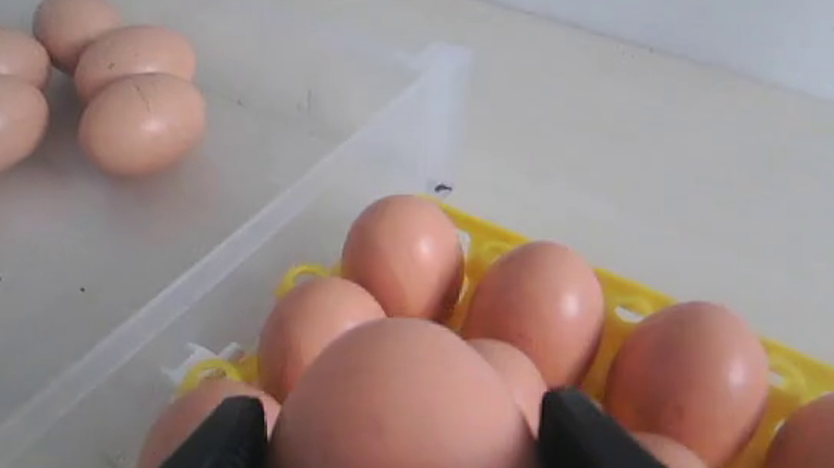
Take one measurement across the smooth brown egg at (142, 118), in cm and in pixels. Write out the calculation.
Real size: about 4.2 cm
Opposite edges: (142, 75), (142, 175)
Size in pixels = 175 - 75 = 100 px
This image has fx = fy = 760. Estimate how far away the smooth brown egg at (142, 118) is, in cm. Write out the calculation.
Distance from the camera = focal length * real size / size in pixels = 760 * 4.2 / 100 = 31.9 cm
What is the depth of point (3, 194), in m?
0.34
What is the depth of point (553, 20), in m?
0.49
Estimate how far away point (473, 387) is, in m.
0.10
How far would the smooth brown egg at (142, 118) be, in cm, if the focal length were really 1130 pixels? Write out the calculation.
Distance from the camera = focal length * real size / size in pixels = 1130 * 4.2 / 100 = 47.5 cm
